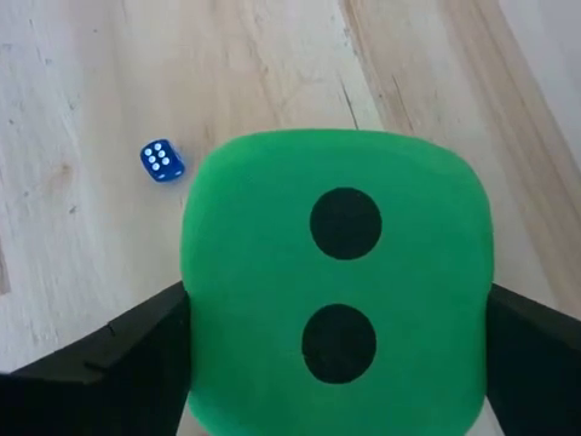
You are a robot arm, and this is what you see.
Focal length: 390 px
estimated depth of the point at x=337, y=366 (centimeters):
9
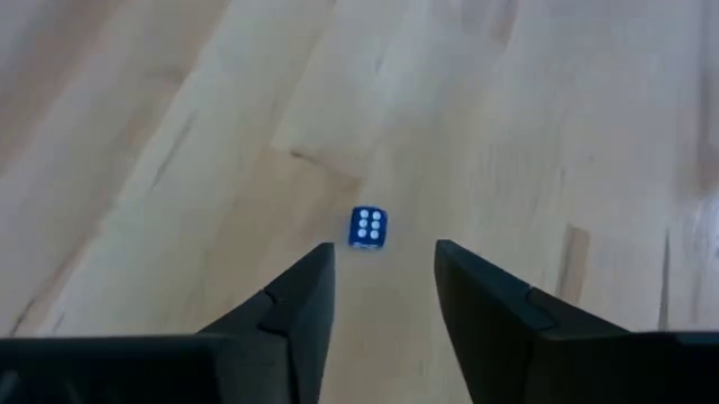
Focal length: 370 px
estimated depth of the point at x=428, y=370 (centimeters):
13
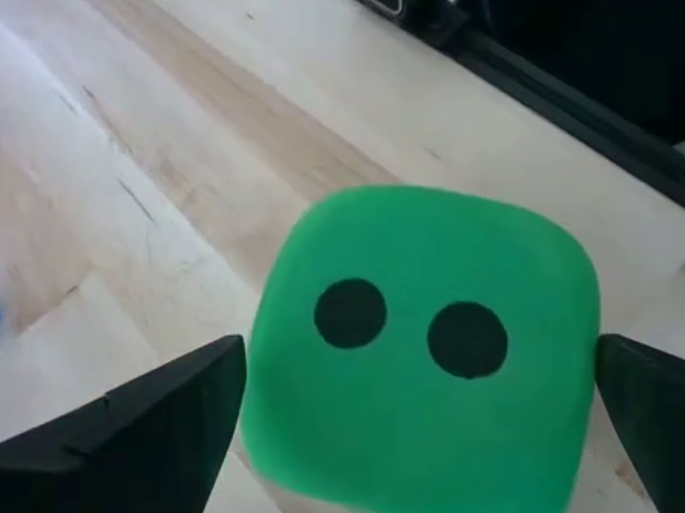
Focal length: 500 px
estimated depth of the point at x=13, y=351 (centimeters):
22
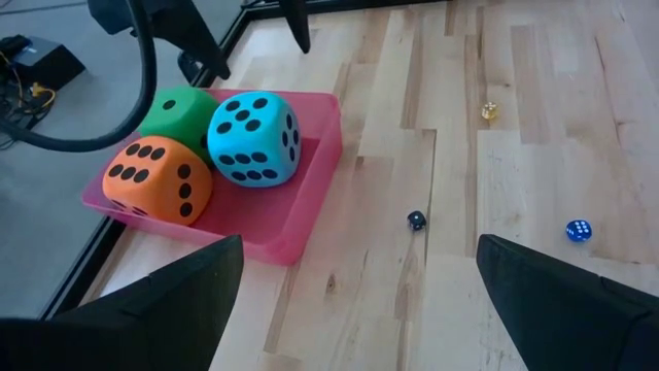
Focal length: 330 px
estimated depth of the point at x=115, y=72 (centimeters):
256
